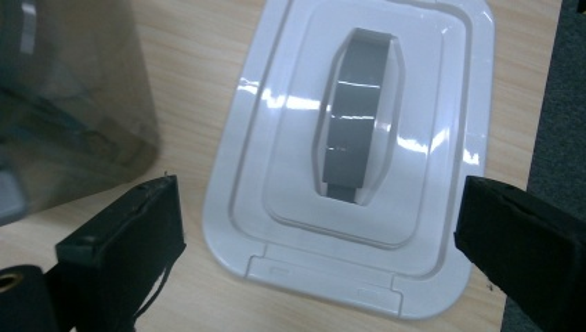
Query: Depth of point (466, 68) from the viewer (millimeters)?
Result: 218 millimeters
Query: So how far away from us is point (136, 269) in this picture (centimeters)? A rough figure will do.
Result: 7 centimeters
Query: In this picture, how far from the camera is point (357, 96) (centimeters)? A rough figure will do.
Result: 17 centimeters
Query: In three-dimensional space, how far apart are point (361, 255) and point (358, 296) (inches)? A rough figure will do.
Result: 1 inch
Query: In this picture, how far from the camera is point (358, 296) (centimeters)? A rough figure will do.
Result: 18 centimeters
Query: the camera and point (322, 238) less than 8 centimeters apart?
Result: no
